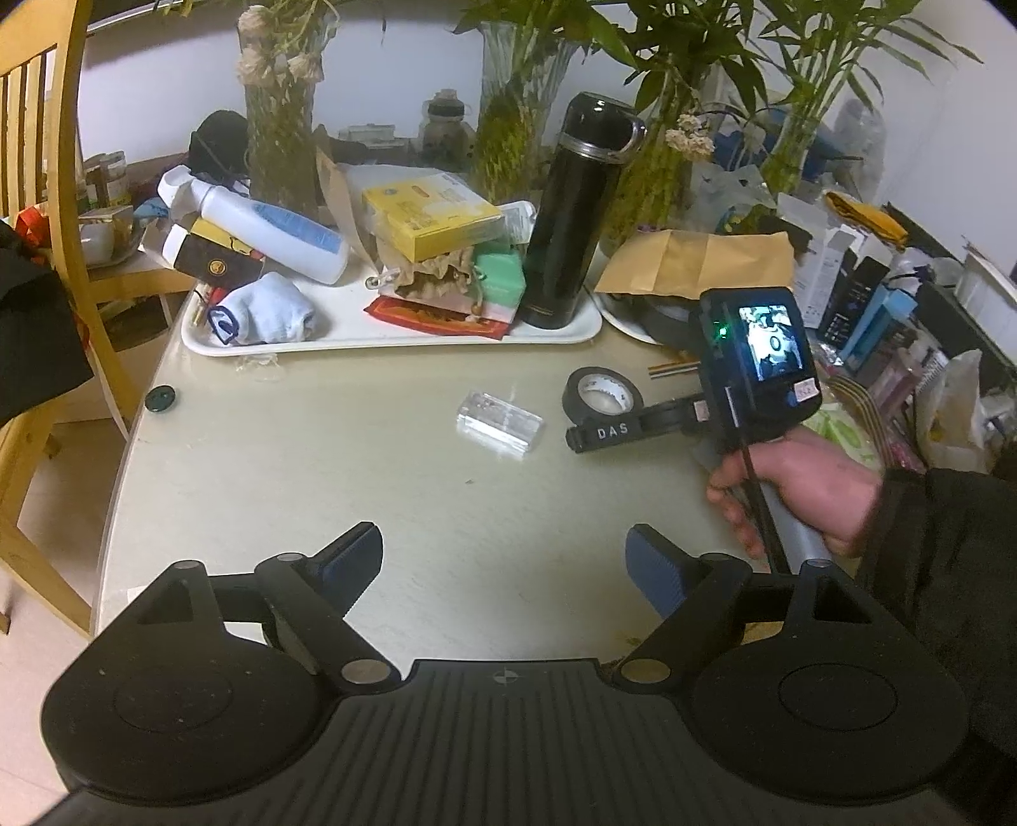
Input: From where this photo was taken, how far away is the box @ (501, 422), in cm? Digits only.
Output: 37.8
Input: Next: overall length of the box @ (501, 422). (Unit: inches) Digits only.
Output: 2.6
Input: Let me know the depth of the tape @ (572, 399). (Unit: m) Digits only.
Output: 0.396
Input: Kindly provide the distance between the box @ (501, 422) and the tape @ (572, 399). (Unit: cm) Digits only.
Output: 6.5
